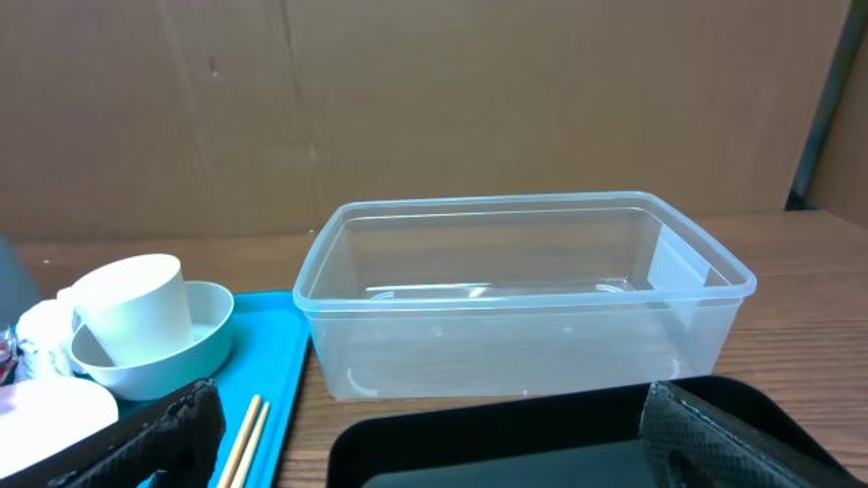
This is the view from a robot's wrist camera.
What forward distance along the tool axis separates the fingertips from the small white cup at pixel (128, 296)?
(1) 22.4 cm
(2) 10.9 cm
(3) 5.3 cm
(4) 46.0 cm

(1)

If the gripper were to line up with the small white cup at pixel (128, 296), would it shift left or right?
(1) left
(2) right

(1)

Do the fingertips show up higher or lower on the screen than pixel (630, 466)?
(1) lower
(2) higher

(2)

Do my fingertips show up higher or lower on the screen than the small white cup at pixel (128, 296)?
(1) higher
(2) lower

(2)

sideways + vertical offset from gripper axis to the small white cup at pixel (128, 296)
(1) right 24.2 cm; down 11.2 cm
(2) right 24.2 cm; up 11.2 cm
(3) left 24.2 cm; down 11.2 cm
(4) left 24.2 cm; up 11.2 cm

(3)

